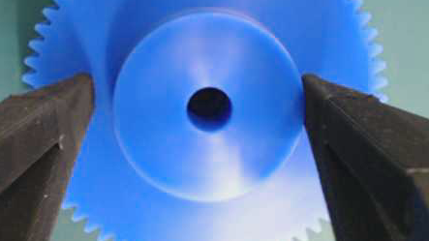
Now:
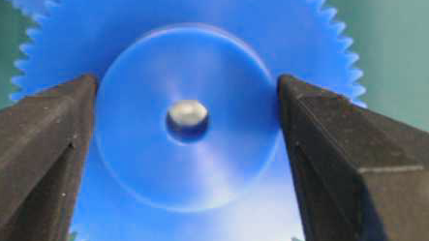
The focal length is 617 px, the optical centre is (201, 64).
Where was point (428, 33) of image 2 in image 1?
out of view
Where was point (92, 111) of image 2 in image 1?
moved
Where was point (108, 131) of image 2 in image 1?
moved
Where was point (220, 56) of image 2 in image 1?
moved
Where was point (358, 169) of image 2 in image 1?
on the gripper
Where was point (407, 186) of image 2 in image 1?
on the gripper
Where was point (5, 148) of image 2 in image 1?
on the gripper
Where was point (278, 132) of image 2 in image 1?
moved
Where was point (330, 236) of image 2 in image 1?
on the gripper
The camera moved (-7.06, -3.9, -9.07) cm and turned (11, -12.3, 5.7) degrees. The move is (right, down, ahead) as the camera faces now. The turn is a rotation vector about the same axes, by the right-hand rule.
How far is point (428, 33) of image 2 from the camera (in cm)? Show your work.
Same point in image 1: out of view, so can't triangulate
Depth ≈ 27.4 cm
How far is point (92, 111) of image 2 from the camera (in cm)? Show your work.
Same point in image 1: it moved, so can't triangulate
Depth ≈ 15.8 cm
